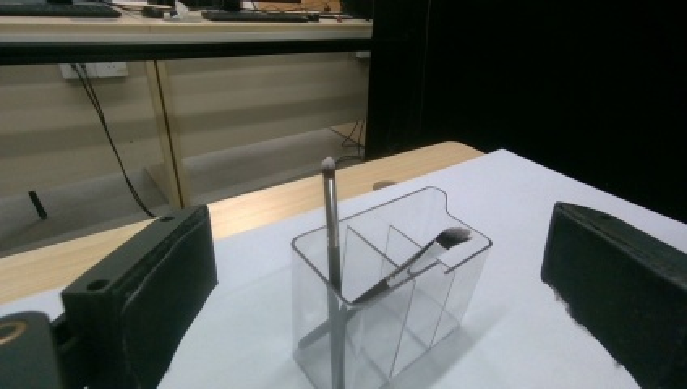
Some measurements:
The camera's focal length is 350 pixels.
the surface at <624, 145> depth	920 mm
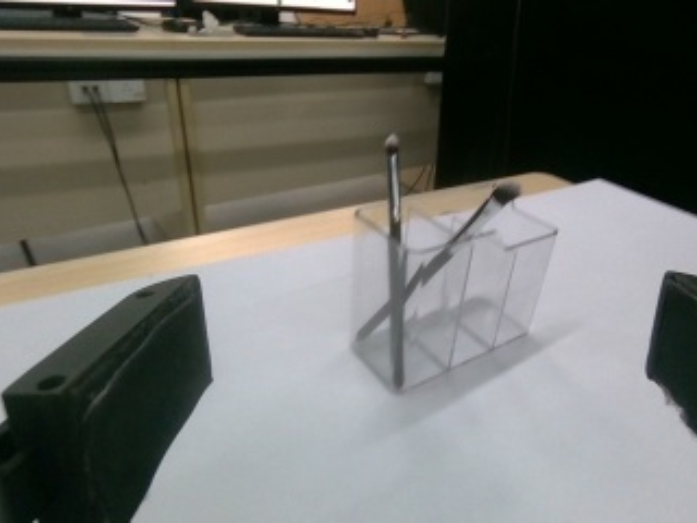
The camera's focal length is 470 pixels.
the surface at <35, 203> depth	1269 mm
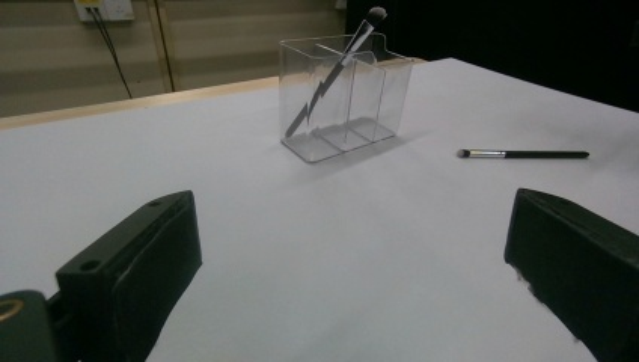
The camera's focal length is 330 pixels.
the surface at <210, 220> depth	243 mm
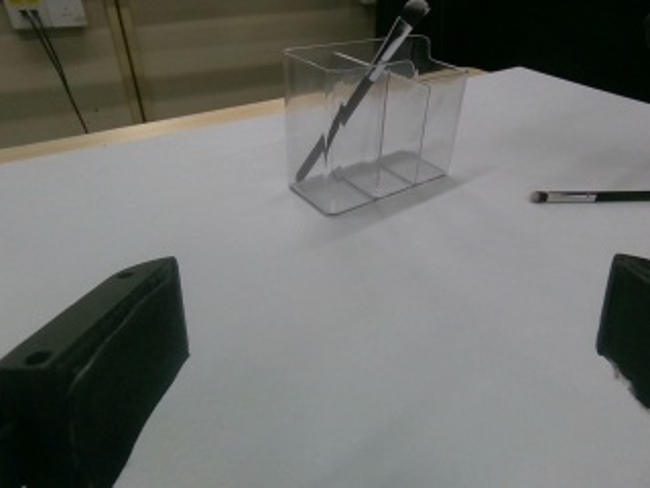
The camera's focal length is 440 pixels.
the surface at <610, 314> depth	80 mm
